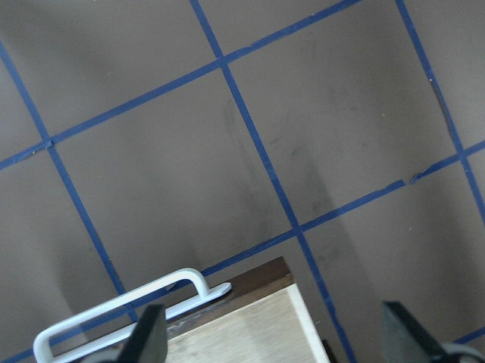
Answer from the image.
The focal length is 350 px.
Shift needed to aim at the white bar handle, excluding any forward motion? Round it.
Needs 8 inches left and 4 inches down to point at the white bar handle.
What forward advance puts the fingertips level with the white bar handle? Round it.
6 inches more.
